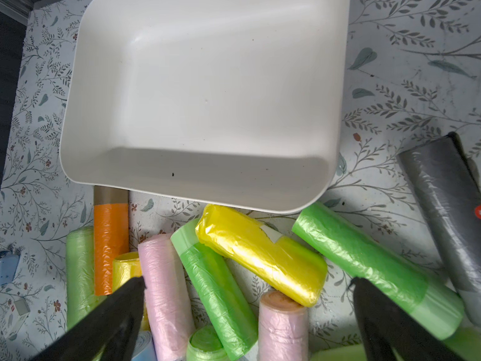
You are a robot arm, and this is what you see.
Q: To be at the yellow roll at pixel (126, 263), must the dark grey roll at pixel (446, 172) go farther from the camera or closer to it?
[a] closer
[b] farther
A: b
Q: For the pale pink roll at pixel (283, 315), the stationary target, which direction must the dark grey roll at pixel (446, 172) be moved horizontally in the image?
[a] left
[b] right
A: a
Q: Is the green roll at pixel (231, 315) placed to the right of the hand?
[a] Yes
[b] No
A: b
